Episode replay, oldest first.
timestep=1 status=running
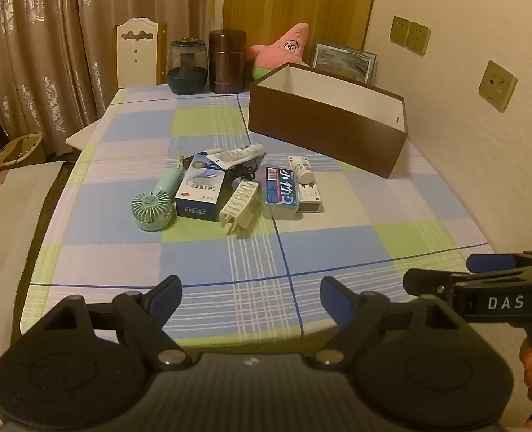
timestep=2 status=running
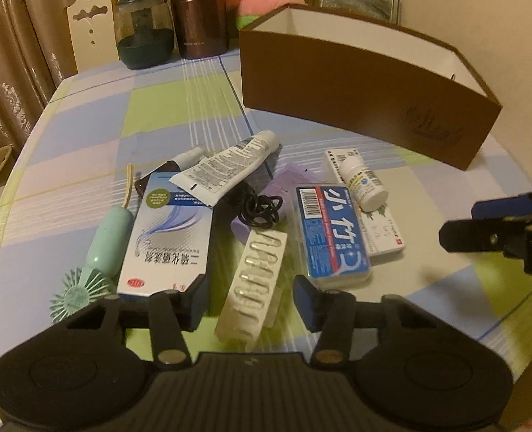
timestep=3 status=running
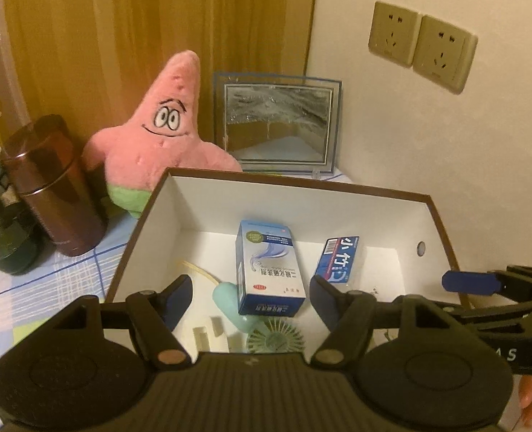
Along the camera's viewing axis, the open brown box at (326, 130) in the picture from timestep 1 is 52.3 centimetres out.
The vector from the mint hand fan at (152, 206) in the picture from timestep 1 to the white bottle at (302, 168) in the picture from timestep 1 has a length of 24.6 centimetres.
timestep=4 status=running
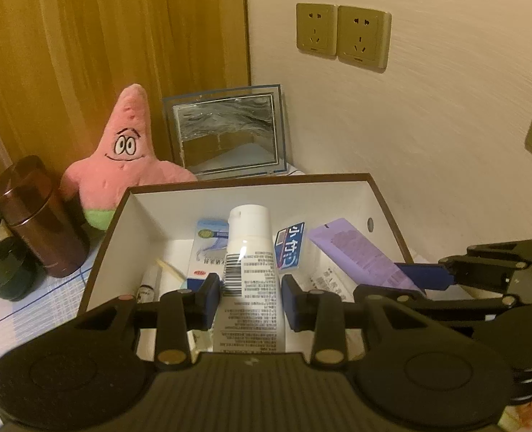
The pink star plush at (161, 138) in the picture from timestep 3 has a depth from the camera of 31.5 centimetres.
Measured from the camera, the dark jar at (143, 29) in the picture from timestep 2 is 39.8 centimetres away.
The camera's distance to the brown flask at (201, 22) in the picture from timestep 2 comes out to 41.3 centimetres.
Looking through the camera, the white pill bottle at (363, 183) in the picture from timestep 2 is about 21.2 centimetres away.
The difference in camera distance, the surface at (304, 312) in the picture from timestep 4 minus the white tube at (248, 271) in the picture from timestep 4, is -4.3 centimetres.
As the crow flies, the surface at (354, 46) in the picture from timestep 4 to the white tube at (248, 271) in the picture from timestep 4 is 34.8 centimetres.
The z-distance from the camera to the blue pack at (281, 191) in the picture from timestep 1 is 41.9 centimetres.
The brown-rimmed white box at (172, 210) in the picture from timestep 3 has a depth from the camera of 32.8 centimetres.
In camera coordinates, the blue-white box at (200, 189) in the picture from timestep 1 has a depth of 39.9 centimetres.
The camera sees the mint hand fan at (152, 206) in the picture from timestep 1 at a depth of 37.0 centimetres.
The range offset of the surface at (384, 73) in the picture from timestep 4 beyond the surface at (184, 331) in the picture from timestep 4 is 23.5 centimetres.
